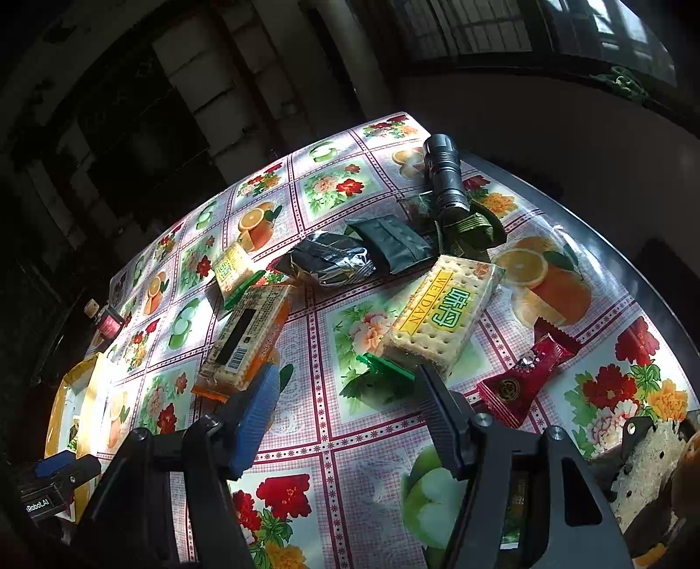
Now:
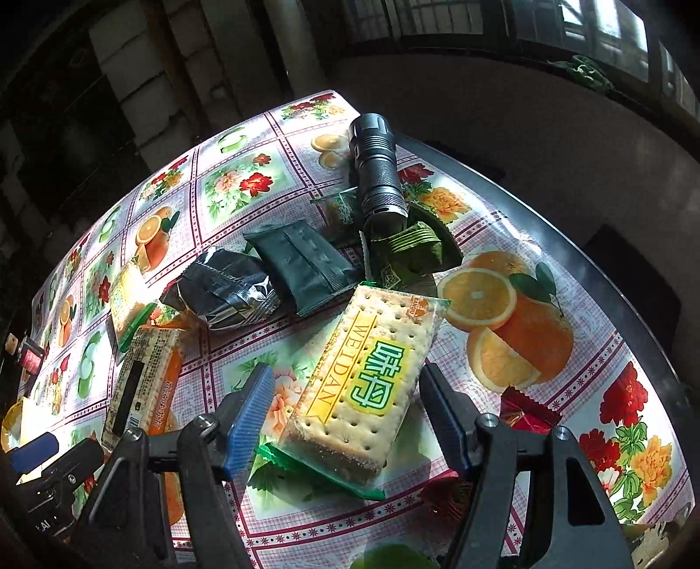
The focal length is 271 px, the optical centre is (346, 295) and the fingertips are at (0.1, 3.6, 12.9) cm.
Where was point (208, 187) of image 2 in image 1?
[307, 188]
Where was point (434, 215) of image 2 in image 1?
[487, 209]
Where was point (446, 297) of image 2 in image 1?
[498, 266]
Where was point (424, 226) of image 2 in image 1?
[480, 216]
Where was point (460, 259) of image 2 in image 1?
[507, 241]
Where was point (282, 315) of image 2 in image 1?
[376, 278]
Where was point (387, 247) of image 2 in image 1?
[455, 229]
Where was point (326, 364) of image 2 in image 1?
[416, 299]
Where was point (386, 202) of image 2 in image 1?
[454, 200]
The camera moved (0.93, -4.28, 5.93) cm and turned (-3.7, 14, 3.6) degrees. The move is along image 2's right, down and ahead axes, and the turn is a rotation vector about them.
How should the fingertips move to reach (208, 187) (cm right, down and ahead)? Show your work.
Match in image 1: (307, 188)
Lens distortion: too large to triangulate
Depth by eye ≈ 26.2 cm
Right of the camera ≈ -15.8 cm
Down from the camera ≈ -12.3 cm
Offset = (right, down, depth) - fingertips = (-15.8, -12.3, 26.2) - (0.1, 3.6, 12.9) = (-15.9, -15.9, 13.3) cm
Would the fingertips close on that exact spot? no
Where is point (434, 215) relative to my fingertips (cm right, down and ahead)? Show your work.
Match in image 1: (487, 209)
Lens distortion: too large to triangulate
Depth by eye ≈ 15.4 cm
Right of the camera ≈ 5.3 cm
Down from the camera ≈ -4.9 cm
Offset = (right, down, depth) - fingertips = (5.3, -4.9, 15.4) - (0.1, 3.6, 12.9) = (5.2, -8.5, 2.5) cm
Would the fingertips close on that exact spot? no
